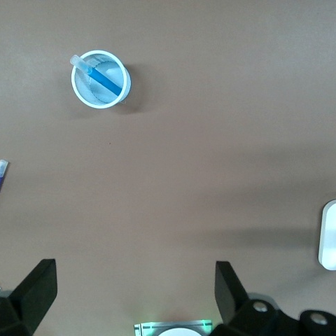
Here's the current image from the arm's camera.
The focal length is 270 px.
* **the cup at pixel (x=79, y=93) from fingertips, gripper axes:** left: 11.4 cm; up: 15.0 cm; forward: 30.6 cm
